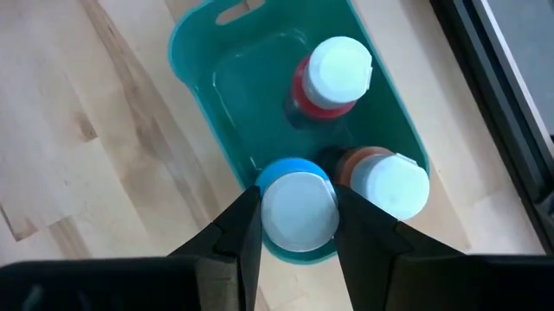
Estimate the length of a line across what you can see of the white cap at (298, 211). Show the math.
Actual size ≈ 2.7 cm
Edge pixels: (292, 173), (306, 251)
Size in the image = √((306 − 292)² + (251 − 173)²) = 79 px
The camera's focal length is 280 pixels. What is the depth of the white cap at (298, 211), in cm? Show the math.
Depth = focal length × actual size / size in the image = 280 × 2.7 / 79 = 9.6 cm
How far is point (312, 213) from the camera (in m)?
0.094
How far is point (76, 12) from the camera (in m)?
0.206
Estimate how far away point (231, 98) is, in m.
0.210
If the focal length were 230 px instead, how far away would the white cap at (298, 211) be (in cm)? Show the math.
Depth = focal length × actual size / size in the image = 230 × 2.7 / 79 = 7.9 cm
